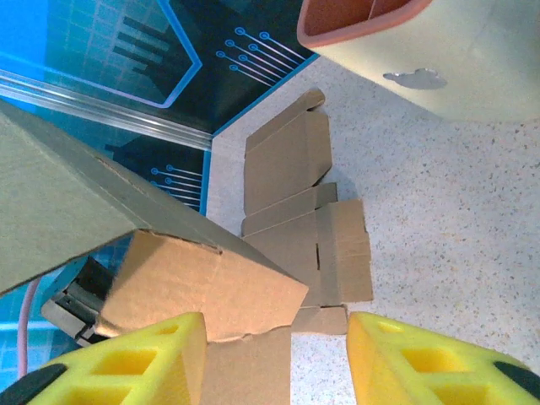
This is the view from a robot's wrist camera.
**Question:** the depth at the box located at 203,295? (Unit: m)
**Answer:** 0.125 m.

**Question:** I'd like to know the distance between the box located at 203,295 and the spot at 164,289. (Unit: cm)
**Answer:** 1.7 cm.

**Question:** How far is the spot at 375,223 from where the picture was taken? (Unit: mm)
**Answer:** 421 mm.

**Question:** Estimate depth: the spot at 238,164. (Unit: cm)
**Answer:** 76.4 cm.

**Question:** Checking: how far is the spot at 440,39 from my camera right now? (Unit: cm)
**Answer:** 19.9 cm.

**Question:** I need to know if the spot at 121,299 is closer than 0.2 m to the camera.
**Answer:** Yes.

